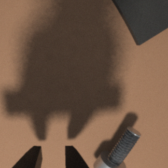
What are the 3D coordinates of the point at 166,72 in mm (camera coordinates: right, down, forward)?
(83, -12, 141)

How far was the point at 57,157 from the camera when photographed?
5.67 inches

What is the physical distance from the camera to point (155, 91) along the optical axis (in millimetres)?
144

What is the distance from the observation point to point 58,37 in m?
0.117

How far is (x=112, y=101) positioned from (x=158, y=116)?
59 mm

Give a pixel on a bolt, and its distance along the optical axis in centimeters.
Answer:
(114, 160), 13.1 centimeters

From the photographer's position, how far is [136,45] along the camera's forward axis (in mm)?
129

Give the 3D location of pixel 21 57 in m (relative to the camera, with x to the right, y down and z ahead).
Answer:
(-0.049, -0.022, 0.115)

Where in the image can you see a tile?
(142, 2)

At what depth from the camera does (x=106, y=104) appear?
138 millimetres

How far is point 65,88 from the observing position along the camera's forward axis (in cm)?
12.8

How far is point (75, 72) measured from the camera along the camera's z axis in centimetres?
12.6

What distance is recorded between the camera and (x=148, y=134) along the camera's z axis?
0.156 m
